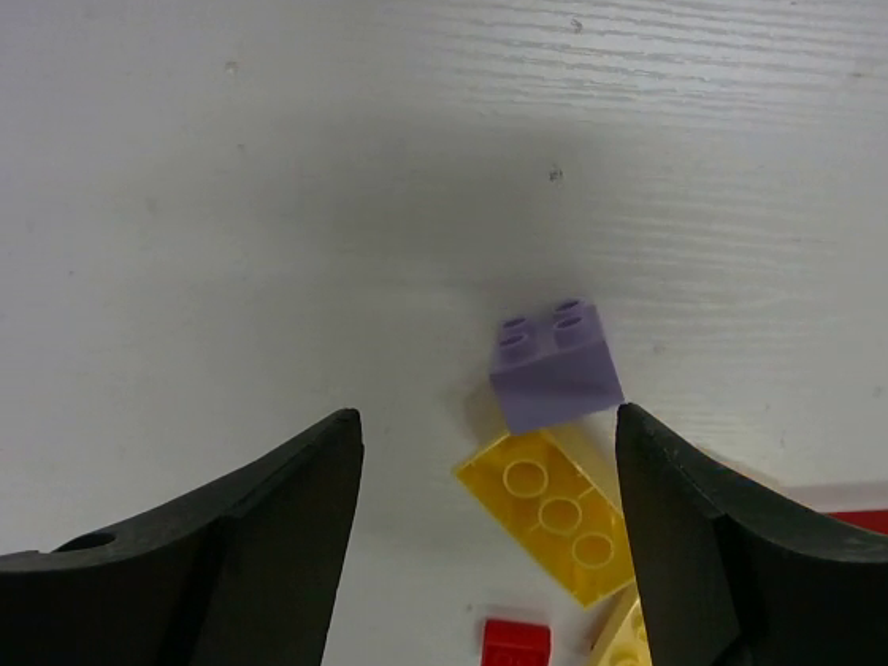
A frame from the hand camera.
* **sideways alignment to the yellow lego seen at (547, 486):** 1.6 centimetres right.
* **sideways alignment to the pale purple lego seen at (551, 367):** 1.6 centimetres right.
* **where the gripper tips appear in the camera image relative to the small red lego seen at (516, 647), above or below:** Above.
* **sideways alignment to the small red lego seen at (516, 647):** 0.7 centimetres right.
